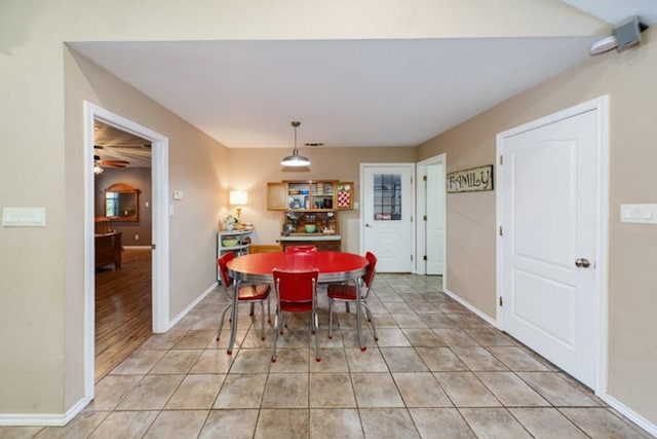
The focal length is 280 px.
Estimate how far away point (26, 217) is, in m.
1.69
